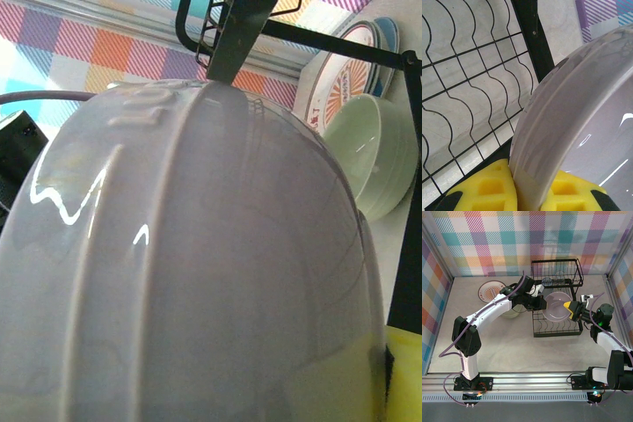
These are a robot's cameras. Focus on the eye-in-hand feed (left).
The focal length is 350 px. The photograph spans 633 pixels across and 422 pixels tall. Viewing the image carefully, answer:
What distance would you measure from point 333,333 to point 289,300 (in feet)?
0.037

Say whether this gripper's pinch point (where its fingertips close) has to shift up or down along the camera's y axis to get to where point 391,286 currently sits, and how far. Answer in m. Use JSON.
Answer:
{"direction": "down", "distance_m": 0.046}

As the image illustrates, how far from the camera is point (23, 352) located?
5.1 centimetres

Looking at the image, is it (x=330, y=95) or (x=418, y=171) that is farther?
(x=330, y=95)

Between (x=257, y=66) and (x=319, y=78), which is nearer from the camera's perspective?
(x=319, y=78)

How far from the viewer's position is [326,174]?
73mm

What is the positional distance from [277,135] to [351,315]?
3.8cm

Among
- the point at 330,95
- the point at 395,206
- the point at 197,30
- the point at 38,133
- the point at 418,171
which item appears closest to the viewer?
the point at 38,133

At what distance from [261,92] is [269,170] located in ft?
2.938

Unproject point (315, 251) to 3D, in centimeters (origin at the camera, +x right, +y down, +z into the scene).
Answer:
(1.9, 0.7, 6.4)

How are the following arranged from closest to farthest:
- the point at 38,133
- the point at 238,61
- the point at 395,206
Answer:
the point at 238,61 < the point at 38,133 < the point at 395,206

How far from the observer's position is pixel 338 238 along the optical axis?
6.8cm

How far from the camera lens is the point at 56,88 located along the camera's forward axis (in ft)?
2.706

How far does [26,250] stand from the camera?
5.8cm

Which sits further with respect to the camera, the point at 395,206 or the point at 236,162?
the point at 395,206

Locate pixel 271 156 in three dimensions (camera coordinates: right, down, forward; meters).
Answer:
(0.012, -0.010, 0.067)

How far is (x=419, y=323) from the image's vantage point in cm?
26.4

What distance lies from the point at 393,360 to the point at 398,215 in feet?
1.215

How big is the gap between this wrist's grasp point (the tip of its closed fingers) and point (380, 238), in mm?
380

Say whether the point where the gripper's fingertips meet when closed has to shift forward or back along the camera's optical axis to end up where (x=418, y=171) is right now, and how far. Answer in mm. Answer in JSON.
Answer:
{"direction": "forward", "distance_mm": 178}

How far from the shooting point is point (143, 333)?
0.049m

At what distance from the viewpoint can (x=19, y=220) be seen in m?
0.060

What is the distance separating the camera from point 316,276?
2.45 inches

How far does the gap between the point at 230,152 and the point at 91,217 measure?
0.027 metres

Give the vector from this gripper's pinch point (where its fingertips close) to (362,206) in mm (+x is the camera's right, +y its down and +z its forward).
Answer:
(157, -39, 267)

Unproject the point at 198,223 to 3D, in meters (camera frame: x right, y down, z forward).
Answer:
(-0.002, 0.002, 0.056)
